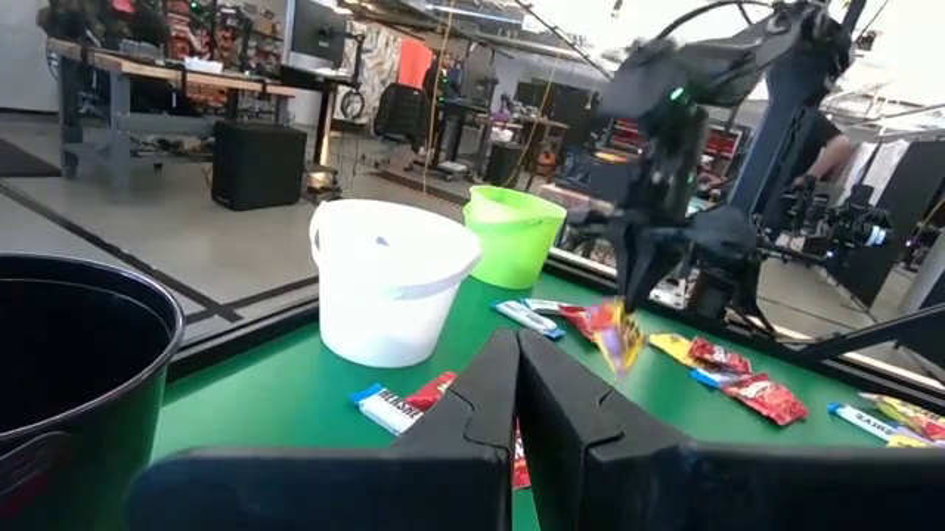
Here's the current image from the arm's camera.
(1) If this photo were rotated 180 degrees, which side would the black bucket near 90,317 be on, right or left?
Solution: Right.
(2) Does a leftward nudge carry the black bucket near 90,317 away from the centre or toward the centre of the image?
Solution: Away from the centre.
